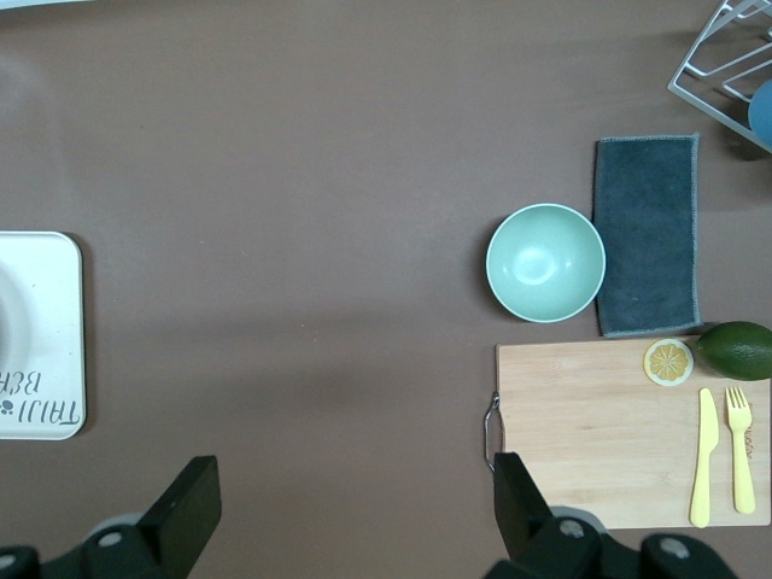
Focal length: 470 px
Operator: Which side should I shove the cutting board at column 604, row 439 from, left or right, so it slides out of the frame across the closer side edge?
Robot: Left
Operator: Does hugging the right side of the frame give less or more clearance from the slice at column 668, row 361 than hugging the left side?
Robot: Less
